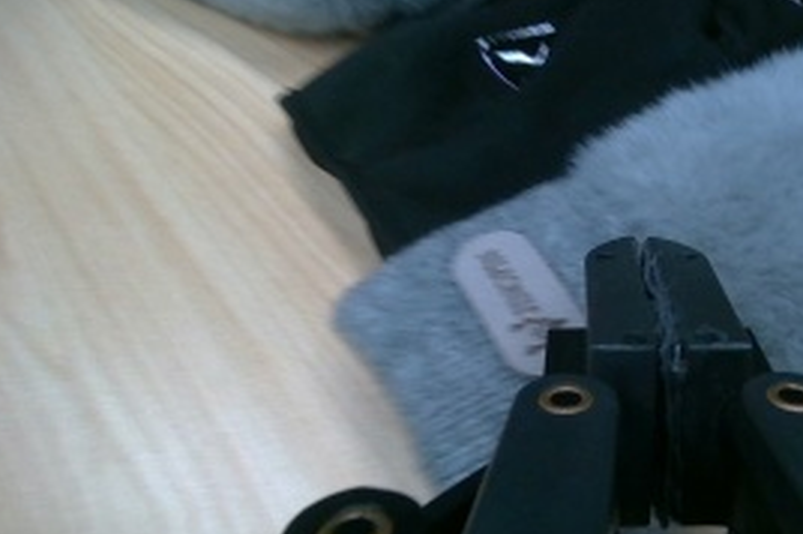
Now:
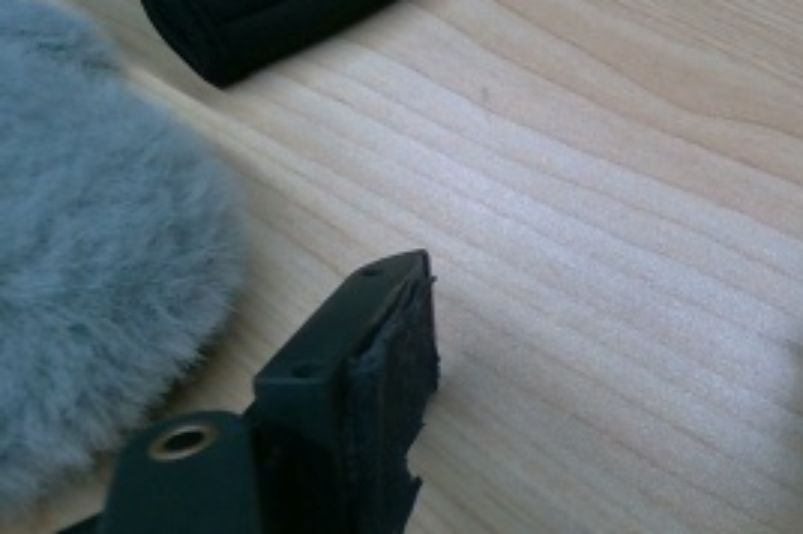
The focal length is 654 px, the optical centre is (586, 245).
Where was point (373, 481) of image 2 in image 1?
on the gripper
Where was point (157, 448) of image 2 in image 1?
on the gripper
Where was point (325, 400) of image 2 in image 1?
on the gripper
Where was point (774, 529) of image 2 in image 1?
out of view
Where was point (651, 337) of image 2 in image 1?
out of view
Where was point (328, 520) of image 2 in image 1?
on the gripper
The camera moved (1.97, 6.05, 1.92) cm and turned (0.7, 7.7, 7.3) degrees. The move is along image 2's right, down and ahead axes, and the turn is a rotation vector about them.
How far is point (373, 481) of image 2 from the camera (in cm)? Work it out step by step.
Same point in image 1: it moves with the camera, so can't triangulate
Depth by eye ~ 6.6 cm
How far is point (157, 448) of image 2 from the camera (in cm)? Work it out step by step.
Same point in image 1: it moves with the camera, so can't triangulate
Depth by eye ~ 5.7 cm
